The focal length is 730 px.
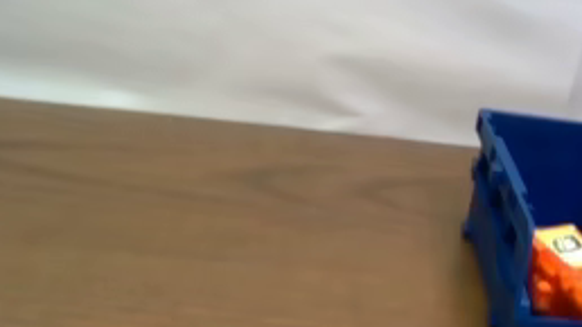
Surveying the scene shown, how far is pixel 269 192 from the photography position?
52.3cm

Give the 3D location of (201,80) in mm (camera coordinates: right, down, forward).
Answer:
(-69, -65, 614)

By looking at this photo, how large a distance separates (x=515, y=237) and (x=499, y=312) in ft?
0.135

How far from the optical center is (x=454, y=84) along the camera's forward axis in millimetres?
597

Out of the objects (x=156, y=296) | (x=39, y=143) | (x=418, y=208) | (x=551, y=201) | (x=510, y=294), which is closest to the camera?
(x=510, y=294)

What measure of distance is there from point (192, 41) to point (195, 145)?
8.3 centimetres

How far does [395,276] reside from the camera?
438 mm

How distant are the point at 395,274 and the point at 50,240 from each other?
0.207m

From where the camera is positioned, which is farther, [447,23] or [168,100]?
[168,100]

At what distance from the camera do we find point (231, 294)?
1.352 feet

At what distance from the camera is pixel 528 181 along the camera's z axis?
0.481 m

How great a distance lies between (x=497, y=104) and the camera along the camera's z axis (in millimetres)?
602

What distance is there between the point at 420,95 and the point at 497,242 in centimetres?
22.8

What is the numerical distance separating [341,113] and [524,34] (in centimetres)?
15.9

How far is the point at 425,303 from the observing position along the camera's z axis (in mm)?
415

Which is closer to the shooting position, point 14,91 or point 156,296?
point 156,296

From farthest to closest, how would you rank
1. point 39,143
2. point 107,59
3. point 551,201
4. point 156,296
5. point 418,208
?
1. point 107,59
2. point 39,143
3. point 418,208
4. point 551,201
5. point 156,296

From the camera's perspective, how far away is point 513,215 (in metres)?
0.376

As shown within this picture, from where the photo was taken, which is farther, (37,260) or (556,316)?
(37,260)

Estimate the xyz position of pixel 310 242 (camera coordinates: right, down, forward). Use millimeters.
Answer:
(13, 51, 467)

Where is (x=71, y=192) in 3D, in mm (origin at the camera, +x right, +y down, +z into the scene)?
(-143, 21, 501)

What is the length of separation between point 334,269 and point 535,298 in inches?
4.80

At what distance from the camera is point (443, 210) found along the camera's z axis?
518 mm
